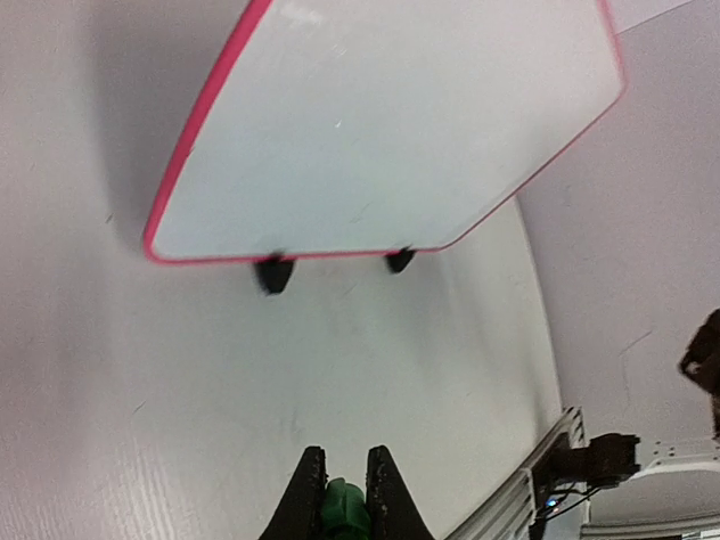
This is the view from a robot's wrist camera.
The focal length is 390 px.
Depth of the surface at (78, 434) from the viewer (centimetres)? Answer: Around 17.0 centimetres
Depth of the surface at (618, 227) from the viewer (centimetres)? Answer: Around 66.8 centimetres
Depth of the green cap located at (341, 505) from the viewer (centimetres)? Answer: Around 6.4 centimetres
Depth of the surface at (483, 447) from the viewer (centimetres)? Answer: Around 47.0 centimetres
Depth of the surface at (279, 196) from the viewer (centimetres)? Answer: Around 22.0 centimetres
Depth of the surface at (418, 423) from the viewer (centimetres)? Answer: Around 38.8 centimetres
